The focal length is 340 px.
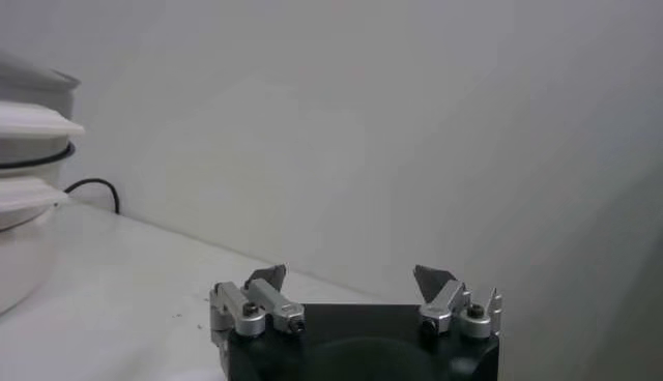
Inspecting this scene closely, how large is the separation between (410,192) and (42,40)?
2.123 ft

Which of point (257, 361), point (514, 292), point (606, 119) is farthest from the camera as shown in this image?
point (514, 292)

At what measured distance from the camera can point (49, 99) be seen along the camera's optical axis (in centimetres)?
28.1

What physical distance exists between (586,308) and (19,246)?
67.9cm

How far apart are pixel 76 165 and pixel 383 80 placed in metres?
0.546

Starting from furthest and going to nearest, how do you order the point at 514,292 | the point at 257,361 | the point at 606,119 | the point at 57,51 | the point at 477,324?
1. the point at 57,51
2. the point at 514,292
3. the point at 606,119
4. the point at 477,324
5. the point at 257,361

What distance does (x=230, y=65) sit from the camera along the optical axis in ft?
1.743

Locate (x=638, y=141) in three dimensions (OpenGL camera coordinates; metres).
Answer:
(0.398, 0.070, -0.447)

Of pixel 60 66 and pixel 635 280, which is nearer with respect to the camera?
pixel 635 280

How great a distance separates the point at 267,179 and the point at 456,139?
0.291 metres

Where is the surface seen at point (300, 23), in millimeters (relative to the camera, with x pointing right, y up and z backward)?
(-51, 251, -502)

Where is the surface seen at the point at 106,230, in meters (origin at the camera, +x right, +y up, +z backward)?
(-0.353, -0.055, -0.524)

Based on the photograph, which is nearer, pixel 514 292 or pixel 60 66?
pixel 514 292

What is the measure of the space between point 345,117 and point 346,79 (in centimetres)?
5.5

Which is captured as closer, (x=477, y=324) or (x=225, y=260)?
(x=477, y=324)

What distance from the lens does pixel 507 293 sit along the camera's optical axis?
0.510 metres

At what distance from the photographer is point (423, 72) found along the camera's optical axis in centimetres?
48.1

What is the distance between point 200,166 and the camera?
561 mm

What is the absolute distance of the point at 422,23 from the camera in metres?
0.471

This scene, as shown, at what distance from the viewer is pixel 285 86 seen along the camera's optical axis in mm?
520

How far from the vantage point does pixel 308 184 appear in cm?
53.7

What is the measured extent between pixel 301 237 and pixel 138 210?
29.2 cm

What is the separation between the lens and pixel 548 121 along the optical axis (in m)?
0.462
